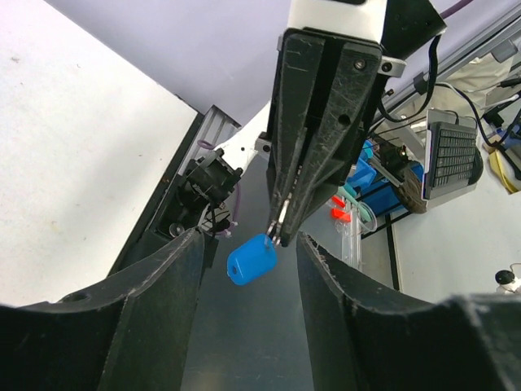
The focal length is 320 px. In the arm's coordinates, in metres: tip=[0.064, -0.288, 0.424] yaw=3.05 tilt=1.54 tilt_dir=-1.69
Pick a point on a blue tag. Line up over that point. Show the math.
Blue tag: pixel (254, 258)
Where the gripper would land: (60, 360)
Gap right in the picture ≈ 0.018 m
Gap up in the picture ≈ 0.002 m
Picture right, in the arm's axes = (cos(yaw), sin(yaw)) = (cos(3.05), sin(3.05)) = (-0.996, 0.091)
Picture up, in the arm's axes = (-sin(yaw), cos(yaw)) = (-0.091, -0.996)
Move = gap right * picture right + gap up * picture up = 0.018 * (-0.996, 0.091) + 0.002 * (-0.091, -0.996) = (-0.018, 0.000) m
Goal = tip + move = (0.064, -0.288) + (-0.018, 0.000) = (0.046, -0.288) m
Distance to move = sqrt((-0.018)^2 + 0.000^2) = 0.018 m
Lined up before the move (within 0.02 m)? 0.018 < 0.02, so yes
